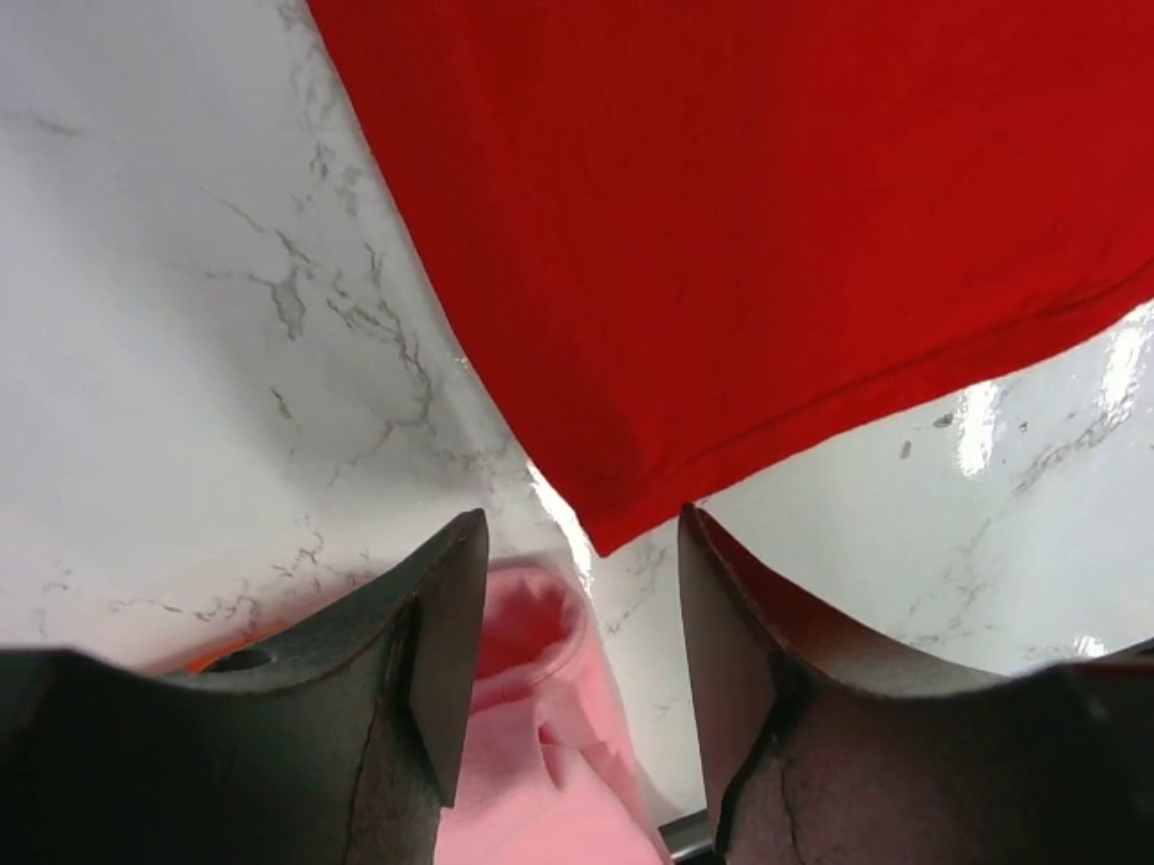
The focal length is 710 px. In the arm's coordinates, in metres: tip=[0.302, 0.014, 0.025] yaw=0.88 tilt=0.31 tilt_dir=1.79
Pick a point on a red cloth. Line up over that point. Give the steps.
Red cloth: pixel (723, 233)
Where the gripper would land: (567, 480)
Gap right in the image ≈ 0.031 m
Gap up in the image ≈ 0.055 m
Image right, in the arm's axes = (cos(yaw), sin(yaw)) = (cos(0.88), sin(0.88)) = (0.637, 0.771)
Image up, in the arm's axes = (-sin(yaw), cos(yaw)) = (-0.771, 0.637)
Move = gap right × image right + gap up × image up = 0.031 × (0.637, 0.771) + 0.055 × (-0.771, 0.637) = (-0.023, 0.059) m
Goal = tip + move = (0.302, 0.014) + (-0.023, 0.059) = (0.279, 0.073) m
Length of the move = √((-0.023)² + 0.059²) = 0.063 m
Already lined up (within 0.02 m)? 0.063 ≥ 0.02, so no
